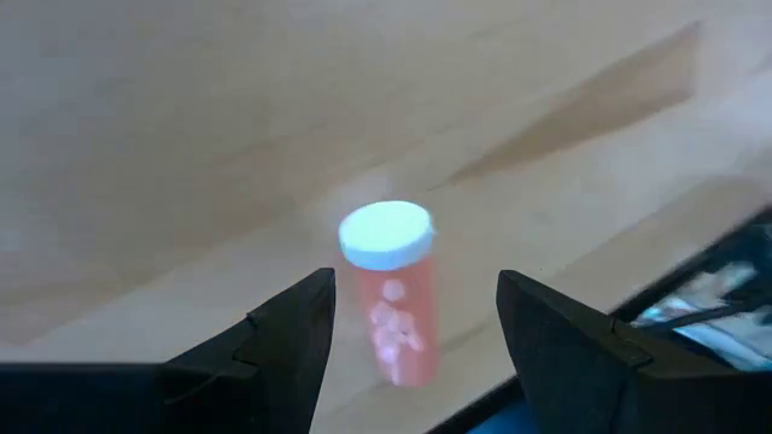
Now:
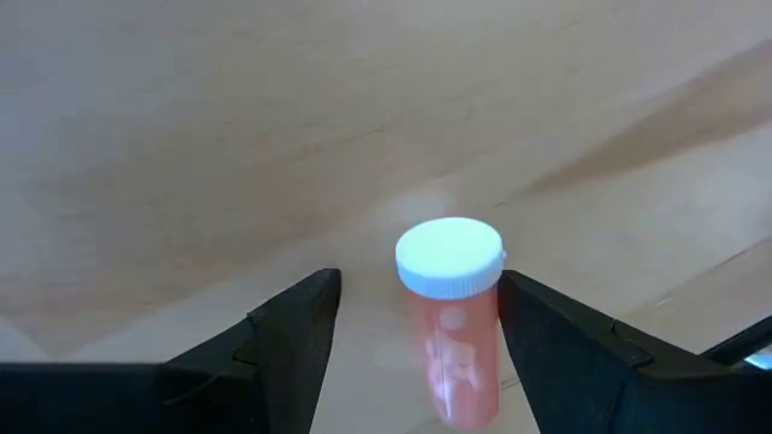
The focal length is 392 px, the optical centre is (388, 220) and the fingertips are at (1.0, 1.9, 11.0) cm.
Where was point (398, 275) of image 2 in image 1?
[343, 252]
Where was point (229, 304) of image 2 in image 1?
[192, 286]
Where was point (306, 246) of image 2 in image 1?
[262, 231]
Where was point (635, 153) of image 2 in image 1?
[545, 143]
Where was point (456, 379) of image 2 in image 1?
[400, 344]
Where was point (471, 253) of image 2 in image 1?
[406, 231]
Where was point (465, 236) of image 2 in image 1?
[400, 217]
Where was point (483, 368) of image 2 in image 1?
[421, 333]
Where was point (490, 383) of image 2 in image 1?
[429, 346]
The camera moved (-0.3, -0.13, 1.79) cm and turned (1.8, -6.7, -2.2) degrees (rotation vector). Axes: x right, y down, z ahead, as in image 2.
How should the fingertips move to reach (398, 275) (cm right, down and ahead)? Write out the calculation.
Same point in image 1: (343, 252)
Lens distortion: small
With the camera's turn undone = (343, 252) rotated by (-1.8, 6.7, 2.2) degrees = (388, 263)
Parallax in y = 263 - 275 = -12 px
Pixels from centre = 263 - 220 = 43 px
Depth = (focal length * move down - pixels from centre * move ahead) / parallax = (392 * (-0.13) - 43 * 1.79) / (-12) = (-50.96 - 76.97) / (-12) = -127.93 / (-12) = 10.7 cm
Right of the camera = (x - centre x) * depth / focal length = (398 - 388) * 10.7 / 392 = 0.3 cm
Down from the camera = (y - centre y) * depth / focal length = (275 - 220) * 10.7 / 392 = 1.5 cm
From the fingertips = (right, down, depth) - fingertips = (0.3, 1.5, 10.7) - (1.0, 1.9, 11.0) = (-0.7, -0.4, -0.3) cm
Would the fingertips close on that exact spot? yes
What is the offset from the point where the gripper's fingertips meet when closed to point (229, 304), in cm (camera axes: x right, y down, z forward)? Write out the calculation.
Same point in image 1: (192, 286)
Lens distortion: small
With the camera's turn undone = (192, 286) rotated by (-1.8, 6.7, 2.2) degrees = (243, 289)
Parallax in y = 289 - 304 = -15 px
Pixels from centre = 289 - 220 = 69 px
Depth = (focal length * move down - pixels from centre * move ahead) / parallax = (392 * (-0.13) - 69 * 1.79) / (-15) = (-50.96 - 123.51) / (-15) = -174.47 / (-15) = 11.6 cm
Right of the camera = (x - centre x) * depth / focal length = (229 - 388) * 11.6 / 392 = -4.7 cm
Down from the camera = (y - centre y) * depth / focal length = (304 - 220) * 11.6 / 392 = 2.5 cm
From the fingertips = (right, down, depth) - fingertips = (-4.7, 2.5, 11.6) - (1.0, 1.9, 11.0) = (-5.7, 0.6, 0.6) cm
Would the fingertips close on that exact spot? no
